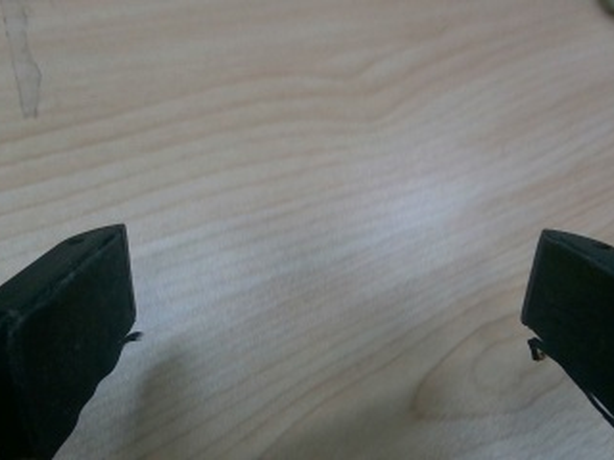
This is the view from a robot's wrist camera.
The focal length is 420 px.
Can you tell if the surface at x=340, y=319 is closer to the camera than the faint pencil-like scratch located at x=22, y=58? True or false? true
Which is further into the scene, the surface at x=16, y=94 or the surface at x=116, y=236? surface at x=16, y=94
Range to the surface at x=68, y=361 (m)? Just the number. 0.066
